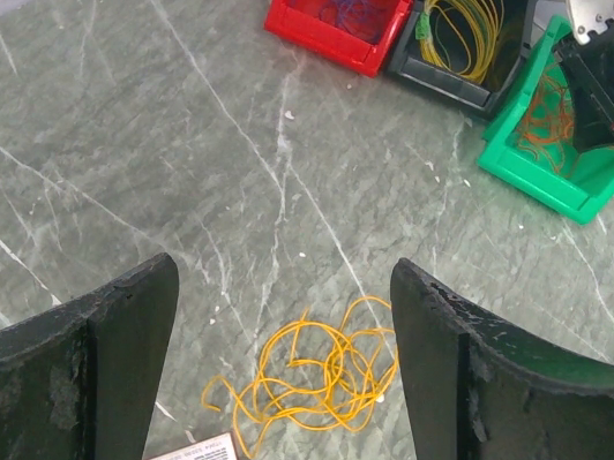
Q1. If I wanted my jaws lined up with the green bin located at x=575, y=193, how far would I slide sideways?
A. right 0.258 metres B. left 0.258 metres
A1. A

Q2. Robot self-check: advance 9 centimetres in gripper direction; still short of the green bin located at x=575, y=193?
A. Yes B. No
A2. A

